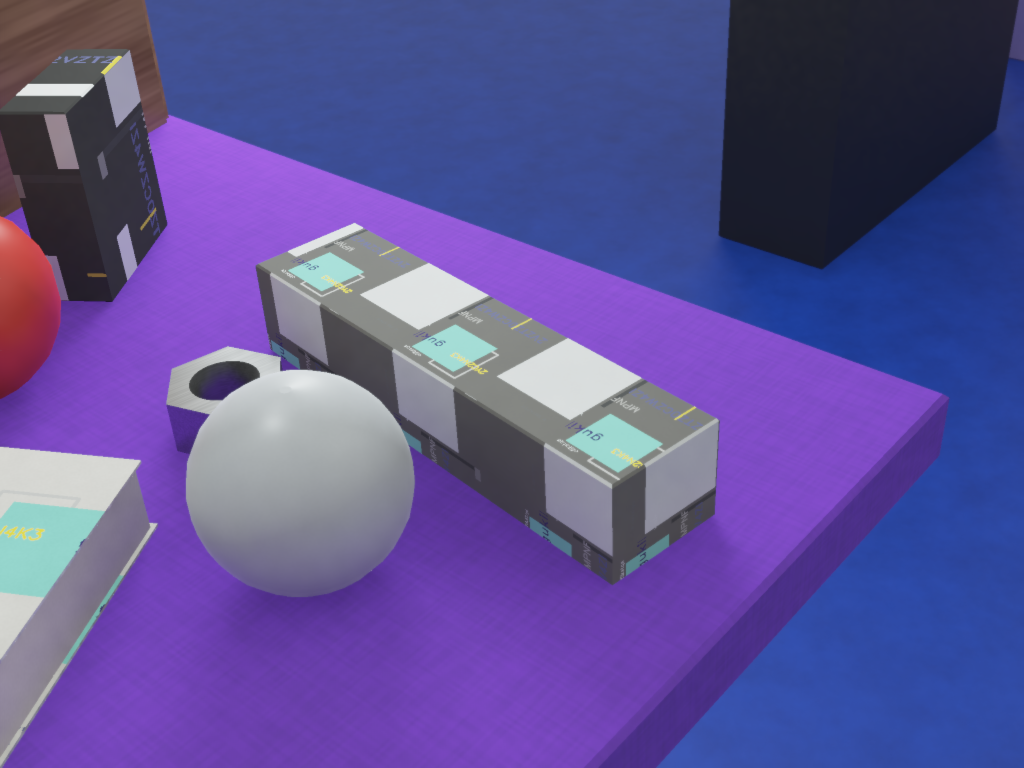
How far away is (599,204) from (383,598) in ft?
6.028

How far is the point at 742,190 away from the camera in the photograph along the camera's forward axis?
6.544 ft

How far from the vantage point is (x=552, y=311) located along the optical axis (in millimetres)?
524

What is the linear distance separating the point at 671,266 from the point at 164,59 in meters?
1.421

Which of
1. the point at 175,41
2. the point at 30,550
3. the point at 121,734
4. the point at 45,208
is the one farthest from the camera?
the point at 175,41

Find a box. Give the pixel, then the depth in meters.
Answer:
[499, 398], 0.408 meters

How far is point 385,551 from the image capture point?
0.377 m

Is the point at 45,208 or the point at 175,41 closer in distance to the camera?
the point at 45,208

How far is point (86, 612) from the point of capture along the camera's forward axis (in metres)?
0.386

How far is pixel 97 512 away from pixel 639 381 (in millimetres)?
170

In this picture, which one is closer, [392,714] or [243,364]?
[392,714]

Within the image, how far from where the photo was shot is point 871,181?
1.993m

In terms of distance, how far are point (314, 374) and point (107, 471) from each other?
0.261 ft

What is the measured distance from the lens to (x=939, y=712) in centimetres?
126.1

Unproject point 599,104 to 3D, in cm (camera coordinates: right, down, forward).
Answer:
(17.0, -54.3, 253.5)

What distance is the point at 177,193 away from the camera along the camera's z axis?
630 millimetres

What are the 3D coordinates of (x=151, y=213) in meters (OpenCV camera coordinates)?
(-0.161, -0.076, 0.582)

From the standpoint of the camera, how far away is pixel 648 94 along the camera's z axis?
2.565 meters
